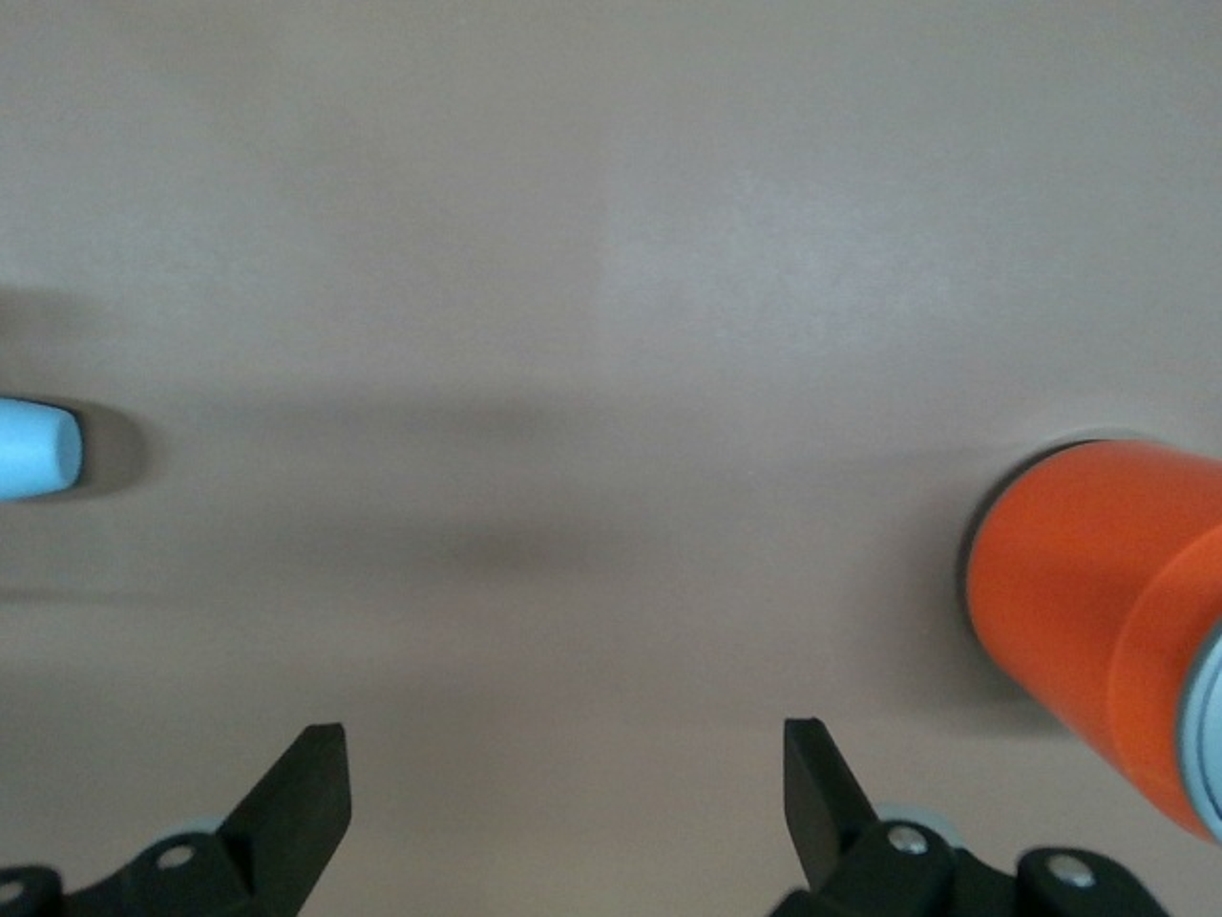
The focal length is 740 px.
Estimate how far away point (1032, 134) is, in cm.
45.5
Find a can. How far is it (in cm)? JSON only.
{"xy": [1110, 612], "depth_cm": 35.1}
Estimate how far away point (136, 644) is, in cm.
54.7
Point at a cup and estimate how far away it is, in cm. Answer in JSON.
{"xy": [39, 449], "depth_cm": 47.7}
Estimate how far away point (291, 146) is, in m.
0.480
